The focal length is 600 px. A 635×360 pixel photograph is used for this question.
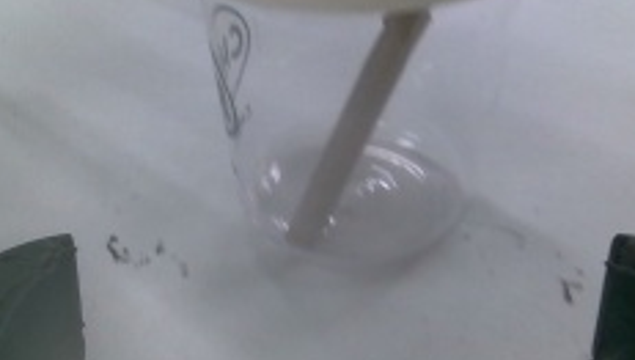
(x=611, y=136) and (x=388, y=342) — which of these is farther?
(x=611, y=136)

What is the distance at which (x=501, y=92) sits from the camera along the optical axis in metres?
0.24

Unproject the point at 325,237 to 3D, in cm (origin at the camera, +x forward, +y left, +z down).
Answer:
(18.6, -0.2, 1.8)

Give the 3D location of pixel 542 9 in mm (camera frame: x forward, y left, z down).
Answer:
(289, -104, -79)

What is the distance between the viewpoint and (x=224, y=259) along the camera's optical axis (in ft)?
0.59

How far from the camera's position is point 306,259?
7.07 inches

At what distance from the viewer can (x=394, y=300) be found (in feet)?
0.55

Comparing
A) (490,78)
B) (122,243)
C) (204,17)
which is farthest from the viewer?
(204,17)

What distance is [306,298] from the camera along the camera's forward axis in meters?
0.17

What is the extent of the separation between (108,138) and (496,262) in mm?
146

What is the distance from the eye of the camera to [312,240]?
186mm

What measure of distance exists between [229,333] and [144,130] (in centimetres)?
10.1

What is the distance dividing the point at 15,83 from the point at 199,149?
3.90 inches

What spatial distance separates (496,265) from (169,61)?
0.544 feet

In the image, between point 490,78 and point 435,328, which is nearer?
point 435,328

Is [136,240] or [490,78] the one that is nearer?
[136,240]

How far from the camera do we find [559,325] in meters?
0.16

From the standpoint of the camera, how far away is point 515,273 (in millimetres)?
175

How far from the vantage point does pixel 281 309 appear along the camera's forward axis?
16.7cm

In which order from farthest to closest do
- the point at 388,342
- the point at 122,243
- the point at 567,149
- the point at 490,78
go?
the point at 490,78 → the point at 567,149 → the point at 122,243 → the point at 388,342

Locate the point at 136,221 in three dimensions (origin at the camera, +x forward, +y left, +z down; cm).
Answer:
(19.3, 6.0, 1.4)

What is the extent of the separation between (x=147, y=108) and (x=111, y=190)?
4.8 cm

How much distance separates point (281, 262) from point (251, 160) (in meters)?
0.05
